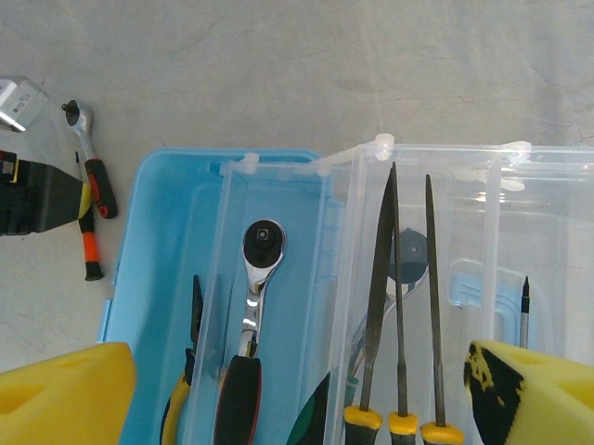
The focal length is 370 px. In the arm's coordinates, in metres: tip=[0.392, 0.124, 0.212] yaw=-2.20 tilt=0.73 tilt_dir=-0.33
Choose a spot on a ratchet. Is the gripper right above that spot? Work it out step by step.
Ratchet: at (255, 268)
Going straight down, the gripper lands at: (349, 333)
Gap right in the picture ≈ -0.054 m
Gap up in the picture ≈ 0.036 m
Picture right, in the arm's axes = (cos(yaw), sin(yaw)) = (cos(-2.20), sin(-2.20)) = (-0.589, -0.808)
Picture up, in the arm's axes = (-sin(yaw), cos(yaw)) = (0.808, -0.589)
Move = gap right × picture right + gap up × picture up = -0.054 × (-0.589, -0.808) + 0.036 × (0.808, -0.589) = (0.061, 0.022) m
New position = tip + move = (0.392, 0.124) + (0.061, 0.022) = (0.453, 0.146) m
Distance to move = √(0.061² + 0.022²) = 0.065 m
Lined up (within 0.02 m)? 0.065 ≥ 0.02, so no
